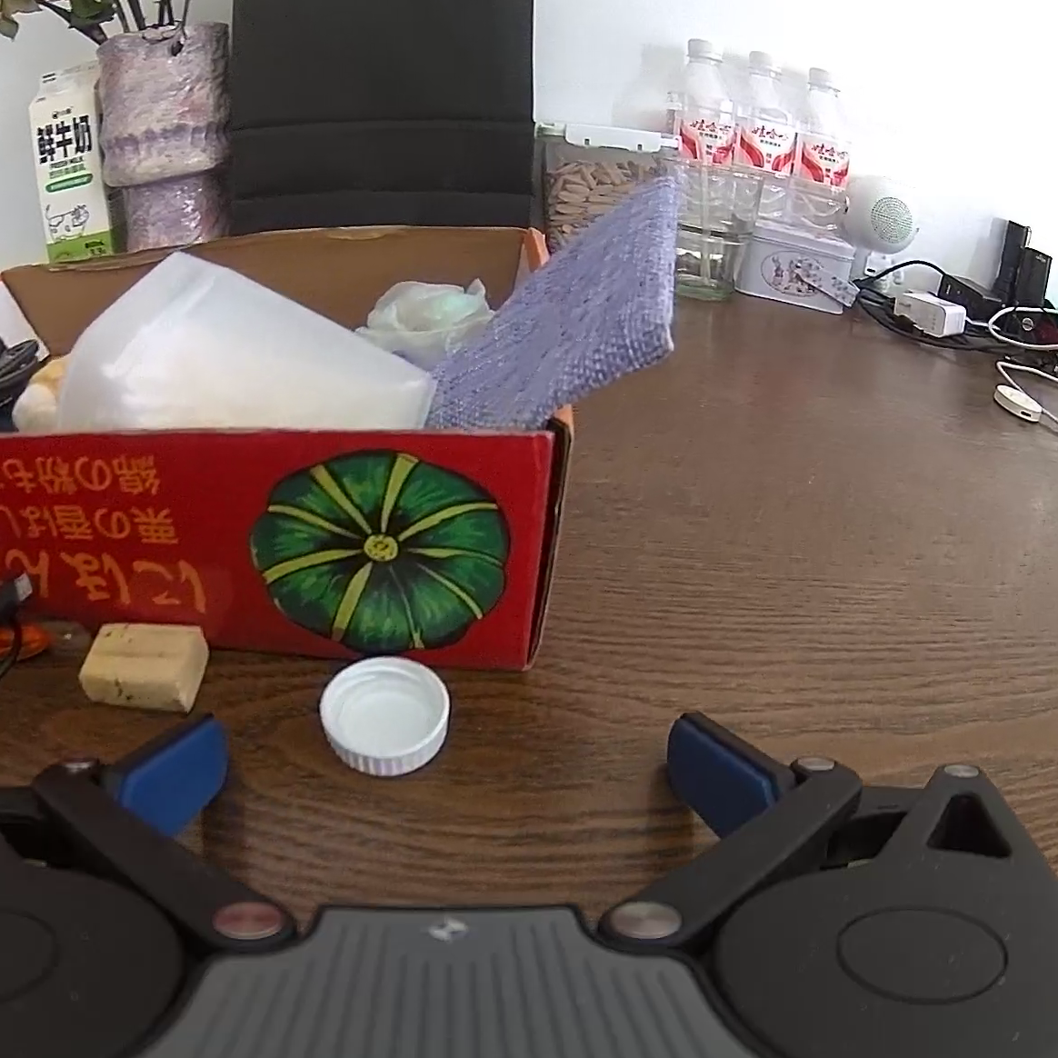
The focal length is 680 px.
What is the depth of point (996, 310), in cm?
50.3
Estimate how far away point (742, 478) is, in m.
0.260
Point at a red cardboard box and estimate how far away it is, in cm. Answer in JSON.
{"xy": [320, 543], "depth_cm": 15.1}
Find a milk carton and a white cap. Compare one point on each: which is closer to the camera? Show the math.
Milk carton: pixel (77, 206), depth ≈ 52.1 cm
White cap: pixel (385, 711), depth ≈ 15.7 cm
Compare the depths: 15.7 < 52.1
Answer: white cap
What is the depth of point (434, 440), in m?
0.132
